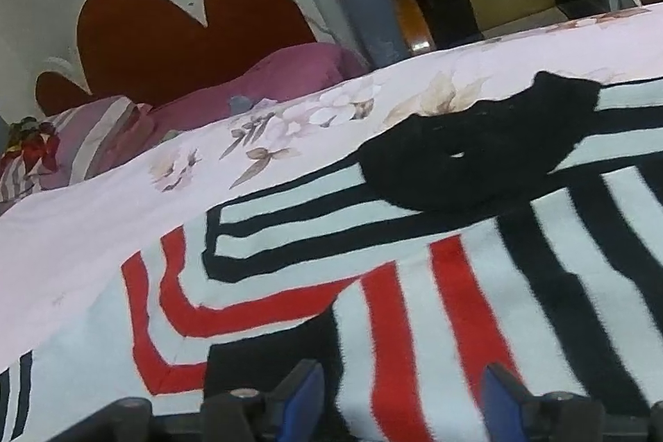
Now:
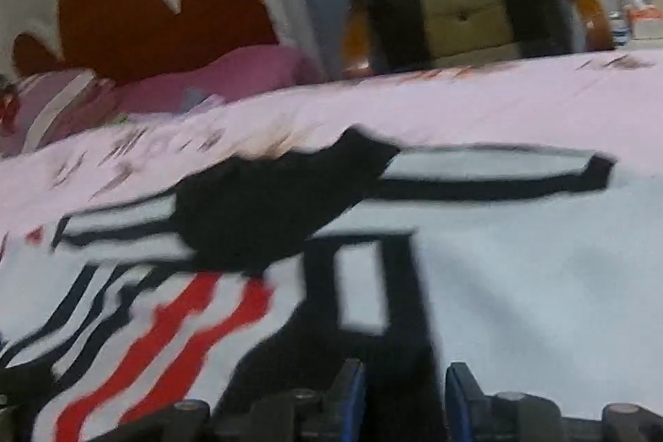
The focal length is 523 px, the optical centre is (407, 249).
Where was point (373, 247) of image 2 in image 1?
[633, 168]
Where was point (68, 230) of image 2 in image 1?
[225, 220]
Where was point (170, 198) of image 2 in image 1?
[352, 167]
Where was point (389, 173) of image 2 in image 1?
[602, 105]
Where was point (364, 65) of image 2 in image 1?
[425, 44]
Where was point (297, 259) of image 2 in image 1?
[558, 192]
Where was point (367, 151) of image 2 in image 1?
[570, 89]
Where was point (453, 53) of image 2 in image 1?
[501, 23]
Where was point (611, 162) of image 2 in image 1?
out of view
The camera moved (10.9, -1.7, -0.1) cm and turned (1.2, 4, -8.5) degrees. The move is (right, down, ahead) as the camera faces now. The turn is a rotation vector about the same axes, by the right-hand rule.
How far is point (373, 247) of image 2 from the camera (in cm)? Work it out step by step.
Same point in image 1: (633, 168)
Lens distortion: too large to triangulate
Estimated depth ≈ 23.7 cm
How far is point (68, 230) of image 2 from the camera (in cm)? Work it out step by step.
Same point in image 1: (225, 220)
Lens distortion: too large to triangulate
Estimated depth ≈ 33.2 cm
